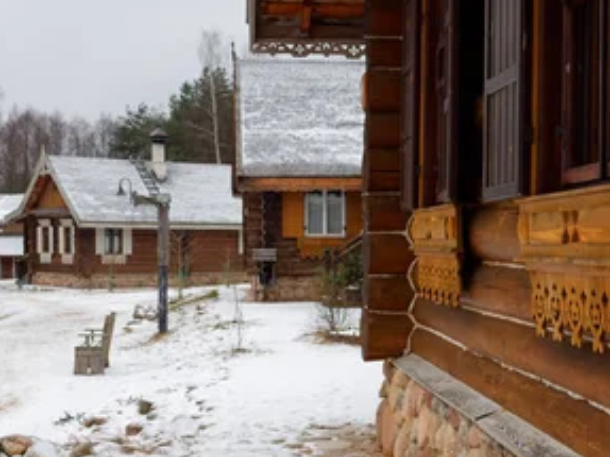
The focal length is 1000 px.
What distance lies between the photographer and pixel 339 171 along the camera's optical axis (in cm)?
2559

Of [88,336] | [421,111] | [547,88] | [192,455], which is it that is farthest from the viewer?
[88,336]

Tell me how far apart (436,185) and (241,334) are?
1048 centimetres

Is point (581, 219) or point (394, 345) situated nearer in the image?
point (581, 219)

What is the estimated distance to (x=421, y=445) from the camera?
6.84m

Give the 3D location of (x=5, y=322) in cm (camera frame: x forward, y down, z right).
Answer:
(2604, 242, -767)

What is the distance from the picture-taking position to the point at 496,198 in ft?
16.0

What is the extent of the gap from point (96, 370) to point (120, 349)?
133 inches

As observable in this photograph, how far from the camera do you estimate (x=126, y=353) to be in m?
17.7

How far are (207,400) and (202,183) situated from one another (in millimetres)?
28763

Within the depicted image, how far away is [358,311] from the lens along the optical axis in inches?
738

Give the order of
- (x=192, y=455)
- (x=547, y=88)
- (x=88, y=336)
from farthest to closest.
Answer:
1. (x=88, y=336)
2. (x=192, y=455)
3. (x=547, y=88)

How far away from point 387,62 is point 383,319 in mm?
2139

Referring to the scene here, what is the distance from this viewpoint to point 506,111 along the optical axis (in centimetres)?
473

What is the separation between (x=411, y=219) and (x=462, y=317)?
1.53 m

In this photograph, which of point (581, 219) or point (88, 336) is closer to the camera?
point (581, 219)

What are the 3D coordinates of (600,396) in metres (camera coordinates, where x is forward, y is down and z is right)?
(3.80, 0.65, 1.14)

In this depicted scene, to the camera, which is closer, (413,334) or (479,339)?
(479,339)

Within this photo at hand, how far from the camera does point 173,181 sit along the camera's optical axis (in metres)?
38.9

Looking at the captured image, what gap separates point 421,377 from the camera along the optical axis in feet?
22.8

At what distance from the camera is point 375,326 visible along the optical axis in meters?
8.12

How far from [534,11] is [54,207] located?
37361 millimetres

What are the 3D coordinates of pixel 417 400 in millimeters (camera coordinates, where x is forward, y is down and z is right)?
(7237, 1257, 823)
